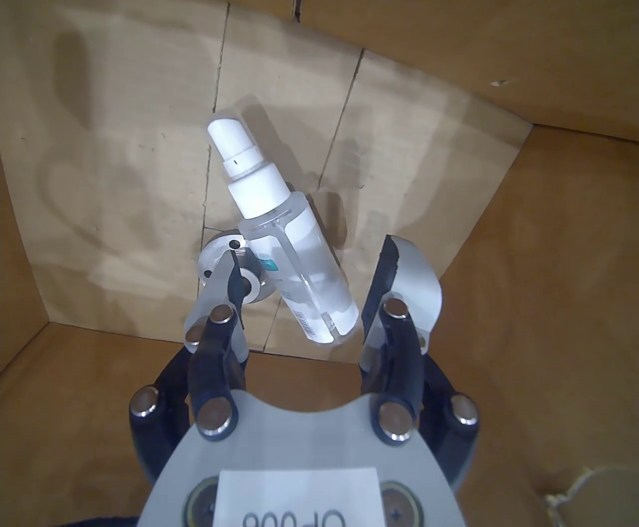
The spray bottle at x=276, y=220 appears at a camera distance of 10.4 cm.
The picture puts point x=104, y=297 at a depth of 17.2 cm.
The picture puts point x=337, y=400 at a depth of 19.6 cm.
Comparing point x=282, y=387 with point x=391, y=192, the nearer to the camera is point x=391, y=192.
